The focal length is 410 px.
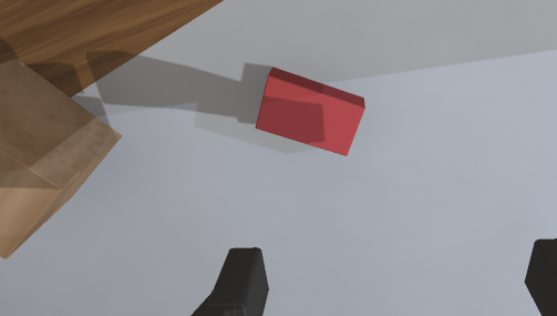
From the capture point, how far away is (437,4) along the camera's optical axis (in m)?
0.163

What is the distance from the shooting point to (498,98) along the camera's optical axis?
17.5 centimetres

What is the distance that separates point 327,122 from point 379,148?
34mm

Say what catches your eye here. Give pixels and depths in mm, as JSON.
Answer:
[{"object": "block", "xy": [309, 112], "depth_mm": 177}]

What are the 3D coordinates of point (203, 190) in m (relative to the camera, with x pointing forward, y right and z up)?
(0.220, -0.037, -0.018)

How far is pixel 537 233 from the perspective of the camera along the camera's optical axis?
0.667ft

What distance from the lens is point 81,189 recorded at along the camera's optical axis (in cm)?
23.0

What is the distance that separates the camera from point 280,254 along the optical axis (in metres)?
0.234

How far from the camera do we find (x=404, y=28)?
0.555 ft

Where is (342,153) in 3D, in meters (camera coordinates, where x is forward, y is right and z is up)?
(0.183, 0.030, 0.002)

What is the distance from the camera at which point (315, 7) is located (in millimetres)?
172

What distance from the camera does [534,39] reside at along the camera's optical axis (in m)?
0.162
